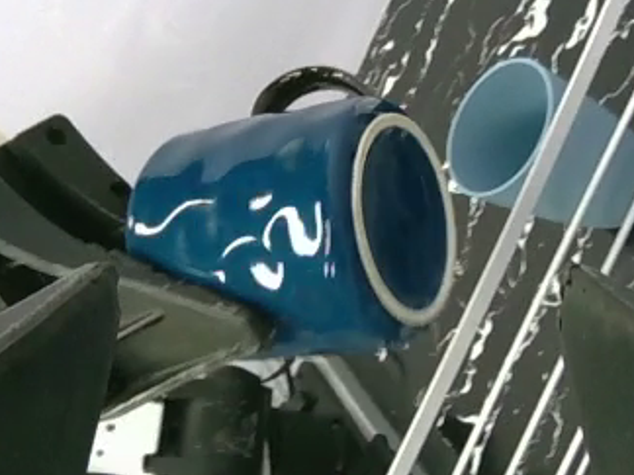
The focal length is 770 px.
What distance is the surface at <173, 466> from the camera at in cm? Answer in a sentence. I'd say 52.5 cm.
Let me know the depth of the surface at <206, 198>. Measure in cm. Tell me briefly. Approximately 24.2 cm.
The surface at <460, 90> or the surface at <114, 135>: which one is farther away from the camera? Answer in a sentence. The surface at <114, 135> sits farther back.
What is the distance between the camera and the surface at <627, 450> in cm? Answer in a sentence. It's roughly 11.3 cm from the lens.
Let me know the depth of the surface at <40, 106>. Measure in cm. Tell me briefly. Somewhere near 72.4 cm.
